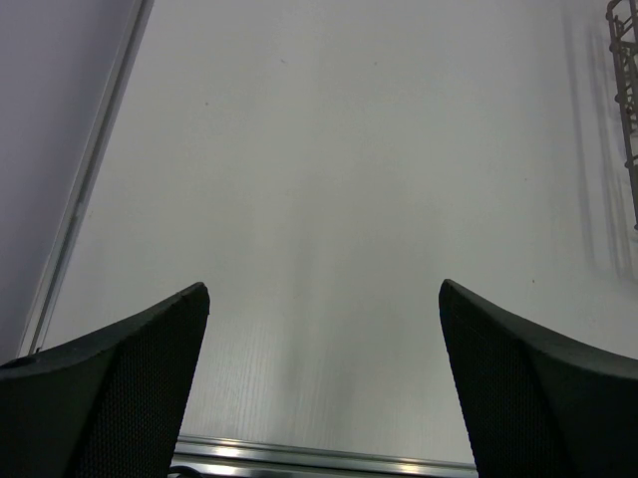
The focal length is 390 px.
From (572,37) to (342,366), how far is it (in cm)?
60.3

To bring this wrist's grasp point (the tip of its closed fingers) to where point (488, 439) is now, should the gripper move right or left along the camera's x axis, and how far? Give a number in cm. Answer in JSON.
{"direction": "right", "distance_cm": 4.6}

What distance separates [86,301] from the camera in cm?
42.5

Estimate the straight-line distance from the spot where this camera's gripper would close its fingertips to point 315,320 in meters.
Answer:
0.298

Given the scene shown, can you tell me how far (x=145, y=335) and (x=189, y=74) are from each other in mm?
508

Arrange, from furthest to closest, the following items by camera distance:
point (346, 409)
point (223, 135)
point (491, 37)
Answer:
point (491, 37)
point (223, 135)
point (346, 409)

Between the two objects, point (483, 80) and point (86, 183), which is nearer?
point (86, 183)

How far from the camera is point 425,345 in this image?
1.443 ft

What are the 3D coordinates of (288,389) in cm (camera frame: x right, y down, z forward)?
(-3.8, 15.9, 41.5)

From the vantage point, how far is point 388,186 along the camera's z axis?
49.4 centimetres

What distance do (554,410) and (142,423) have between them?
0.305 feet

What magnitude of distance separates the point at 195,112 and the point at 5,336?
0.335m

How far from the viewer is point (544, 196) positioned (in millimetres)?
508

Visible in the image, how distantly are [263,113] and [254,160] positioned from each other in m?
0.071

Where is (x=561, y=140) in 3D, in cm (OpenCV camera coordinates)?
(32.9, -13.8, 53.7)

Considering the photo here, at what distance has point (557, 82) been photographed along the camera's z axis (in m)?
0.567

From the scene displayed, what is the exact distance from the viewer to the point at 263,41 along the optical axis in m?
0.546

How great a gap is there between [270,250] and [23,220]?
0.277 metres

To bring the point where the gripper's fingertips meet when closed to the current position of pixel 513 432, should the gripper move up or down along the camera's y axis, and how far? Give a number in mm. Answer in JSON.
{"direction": "down", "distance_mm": 26}

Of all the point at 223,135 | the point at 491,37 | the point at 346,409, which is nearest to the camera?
the point at 346,409

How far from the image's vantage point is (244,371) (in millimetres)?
417

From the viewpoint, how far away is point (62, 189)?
47.9cm

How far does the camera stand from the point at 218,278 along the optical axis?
0.443 meters

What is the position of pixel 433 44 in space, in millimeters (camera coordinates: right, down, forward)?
(159, -288, 569)

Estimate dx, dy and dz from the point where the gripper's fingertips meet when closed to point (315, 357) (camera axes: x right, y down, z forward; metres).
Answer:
(-0.008, 0.109, 0.277)

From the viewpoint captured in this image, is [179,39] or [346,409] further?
[179,39]

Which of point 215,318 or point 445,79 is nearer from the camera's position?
point 215,318
